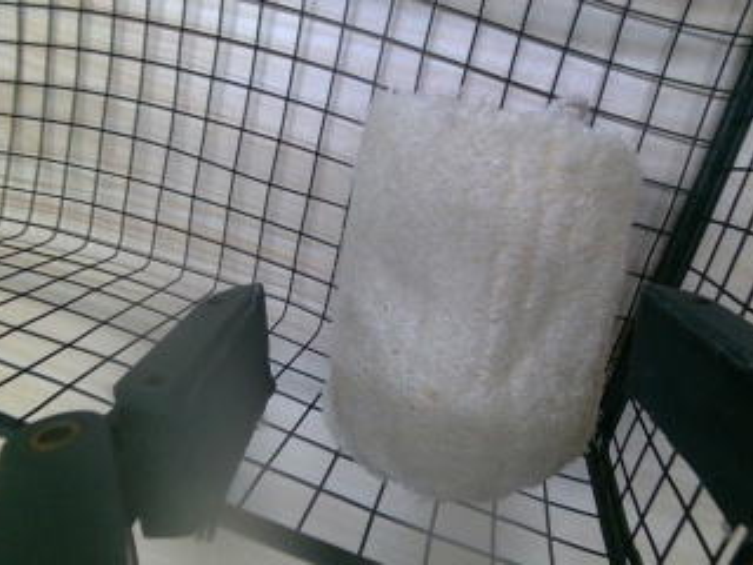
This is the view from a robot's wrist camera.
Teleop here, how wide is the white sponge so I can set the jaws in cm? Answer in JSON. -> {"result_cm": 4.8}
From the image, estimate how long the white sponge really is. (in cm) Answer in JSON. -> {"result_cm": 7.4}
